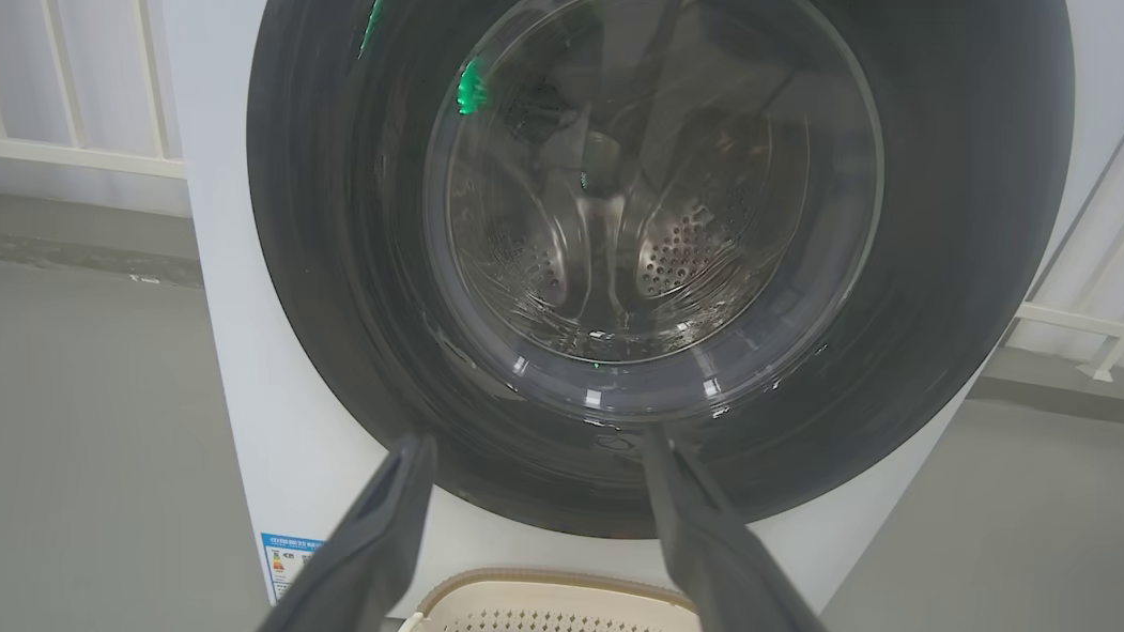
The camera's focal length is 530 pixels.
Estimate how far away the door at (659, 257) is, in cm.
31.0
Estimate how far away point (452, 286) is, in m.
0.367
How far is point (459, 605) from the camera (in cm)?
46.6
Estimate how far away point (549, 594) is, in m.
0.486
